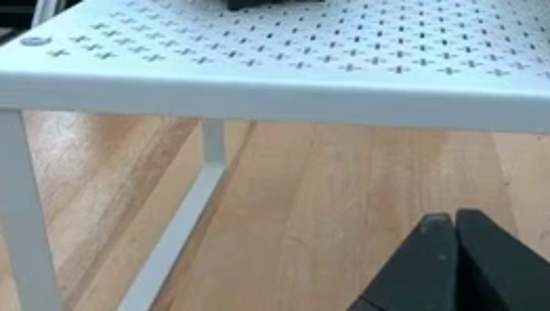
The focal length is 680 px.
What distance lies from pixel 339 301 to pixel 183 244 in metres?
0.10

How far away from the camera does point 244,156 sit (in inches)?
19.78

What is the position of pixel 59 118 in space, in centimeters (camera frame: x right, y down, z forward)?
(-16.6, -3.0, 56.5)

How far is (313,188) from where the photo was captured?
46.0 centimetres

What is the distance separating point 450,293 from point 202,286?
0.31 m

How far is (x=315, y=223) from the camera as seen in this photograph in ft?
1.39

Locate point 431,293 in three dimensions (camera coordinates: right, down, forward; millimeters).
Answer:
(17, 15, 74)

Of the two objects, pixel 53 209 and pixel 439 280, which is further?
pixel 53 209

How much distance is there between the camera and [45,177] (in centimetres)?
48.6

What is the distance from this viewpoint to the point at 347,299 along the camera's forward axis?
0.36m

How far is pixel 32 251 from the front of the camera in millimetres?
268

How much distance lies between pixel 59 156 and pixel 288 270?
213 mm

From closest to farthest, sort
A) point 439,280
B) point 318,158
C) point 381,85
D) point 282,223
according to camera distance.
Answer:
1. point 439,280
2. point 381,85
3. point 282,223
4. point 318,158

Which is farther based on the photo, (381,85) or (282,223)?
(282,223)

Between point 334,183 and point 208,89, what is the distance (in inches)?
9.50

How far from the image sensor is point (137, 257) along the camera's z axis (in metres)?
0.40

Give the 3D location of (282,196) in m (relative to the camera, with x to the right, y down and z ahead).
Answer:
(0.006, 0.026, 0.452)

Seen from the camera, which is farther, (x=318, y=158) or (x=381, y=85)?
(x=318, y=158)

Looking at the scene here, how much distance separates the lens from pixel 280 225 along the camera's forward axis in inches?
16.66

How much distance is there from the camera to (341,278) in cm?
37.6

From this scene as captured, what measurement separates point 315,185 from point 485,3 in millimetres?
184

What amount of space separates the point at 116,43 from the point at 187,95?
0.05 m

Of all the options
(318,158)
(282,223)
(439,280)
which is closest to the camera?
(439,280)
